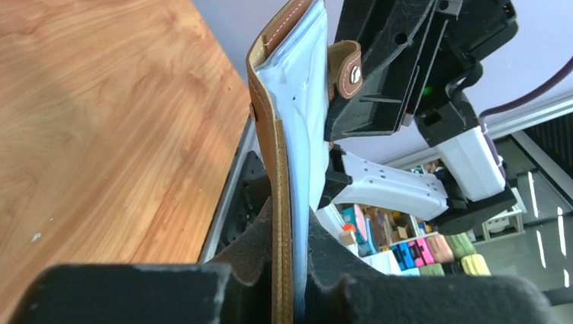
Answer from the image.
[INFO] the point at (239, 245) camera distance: 9 cm
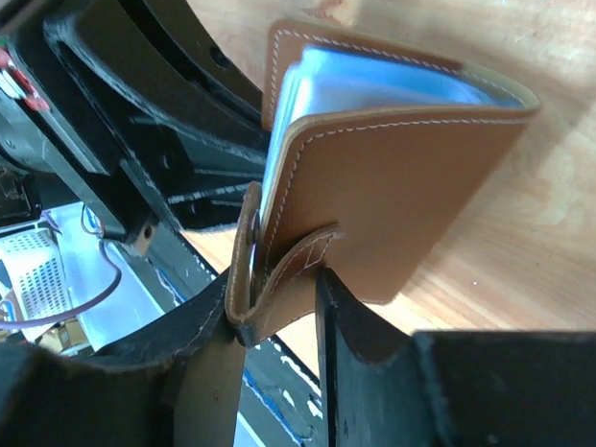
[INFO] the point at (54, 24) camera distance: 11 cm
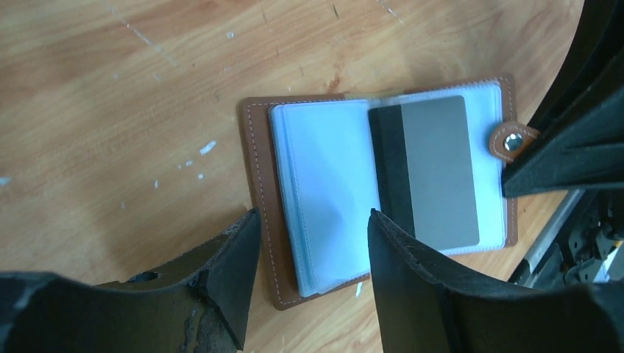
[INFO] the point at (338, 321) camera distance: 18 cm
